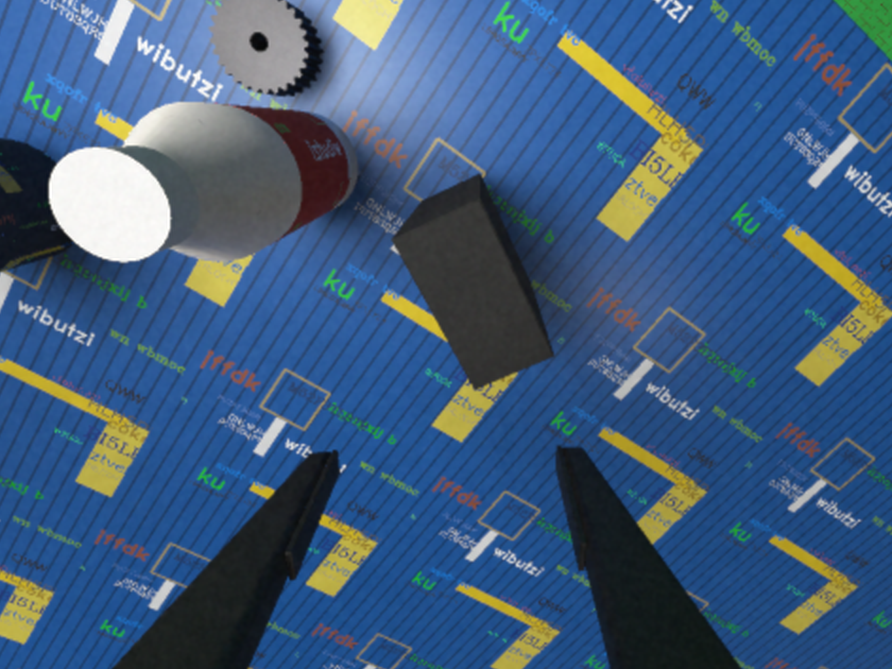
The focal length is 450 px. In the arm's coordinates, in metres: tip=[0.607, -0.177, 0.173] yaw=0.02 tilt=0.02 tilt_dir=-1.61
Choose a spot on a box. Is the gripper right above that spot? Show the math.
Box: pixel (475, 282)
Spot straight below the gripper: (465, 287)
Offset right in the image ≈ 0.008 m
Offset up in the image ≈ 0.037 m
Image right, in the arm's axes = (cos(yaw), sin(yaw)) = (cos(0.02), sin(0.02)) = (1.000, 0.020)
Image up, in the arm's axes = (-sin(yaw), cos(yaw)) = (-0.020, 1.000)
Move = offset right × image right + offset up × image up = 0.008 × (1.000, 0.020) + 0.037 × (-0.020, 1.000) = (0.007, 0.037) m
New position = tip + move = (0.607, -0.177) + (0.007, 0.037) = (0.614, -0.140) m
Distance to move = √(0.007² + 0.037²) = 0.038 m
Lined up (within 0.02 m)? 0.038 ≥ 0.02, so no
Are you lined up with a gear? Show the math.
Gear: pixel (248, 42)
Spot straight below the gripper: (465, 287)
Offset right in the image ≈ -0.099 m
Offset up in the image ≈ 0.131 m
Image right, in the arm's axes = (cos(yaw), sin(yaw)) = (cos(0.02), sin(0.02)) = (1.000, 0.020)
Image up, in the arm's axes = (-sin(yaw), cos(yaw)) = (-0.020, 1.000)
Move = offset right × image right + offset up × image up = -0.099 × (1.000, 0.020) + 0.131 × (-0.020, 1.000) = (-0.102, 0.129) m
New position = tip + move = (0.607, -0.177) + (-0.102, 0.129) = (0.505, -0.048) m
Distance to move = √((-0.102)² + 0.129²) = 0.164 m
Lined up (within 0.02 m)? 0.164 ≥ 0.02, so no
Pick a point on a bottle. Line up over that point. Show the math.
Bottle: pixel (205, 182)
Spot straight below the gripper: (465, 287)
Offset right in the image ≈ -0.072 m
Offset up in the image ≈ 0.077 m
Image right, in the arm's axes = (cos(yaw), sin(yaw)) = (cos(0.02), sin(0.02)) = (1.000, 0.020)
Image up, in the arm's axes = (-sin(yaw), cos(yaw)) = (-0.020, 1.000)
Move = offset right × image right + offset up × image up = -0.072 × (1.000, 0.020) + 0.077 × (-0.020, 1.000) = (-0.074, 0.076) m
New position = tip + move = (0.607, -0.177) + (-0.074, 0.076) = (0.533, -0.101) m
Distance to move = √((-0.074)² + 0.076²) = 0.106 m
Lined up to begin with (within 0.02 m)? 0.106 ≥ 0.02, so no
